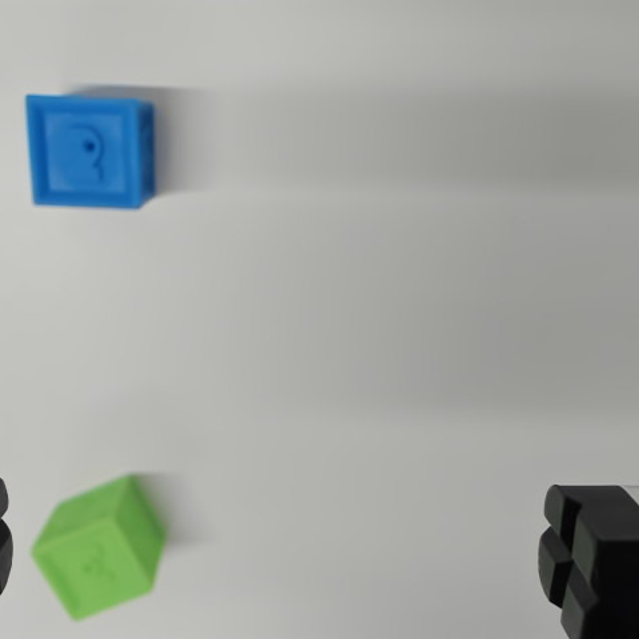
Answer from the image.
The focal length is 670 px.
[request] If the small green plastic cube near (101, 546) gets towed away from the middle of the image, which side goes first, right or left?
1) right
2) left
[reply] 2)
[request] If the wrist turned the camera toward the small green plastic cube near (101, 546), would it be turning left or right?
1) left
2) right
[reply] 1)
